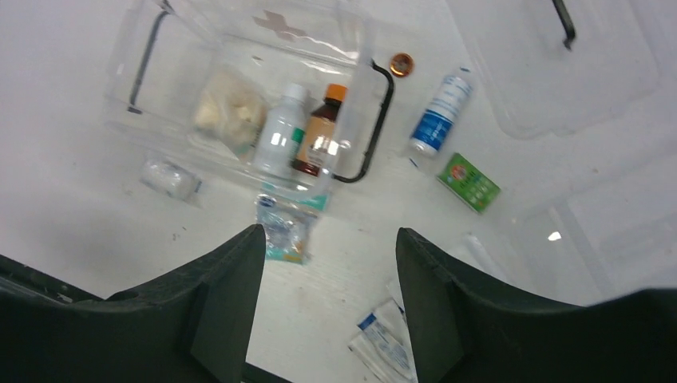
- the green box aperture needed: 1.3 inches
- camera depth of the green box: 14.1 inches
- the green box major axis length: 2.3 inches
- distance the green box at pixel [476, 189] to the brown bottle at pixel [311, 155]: 6.8 inches
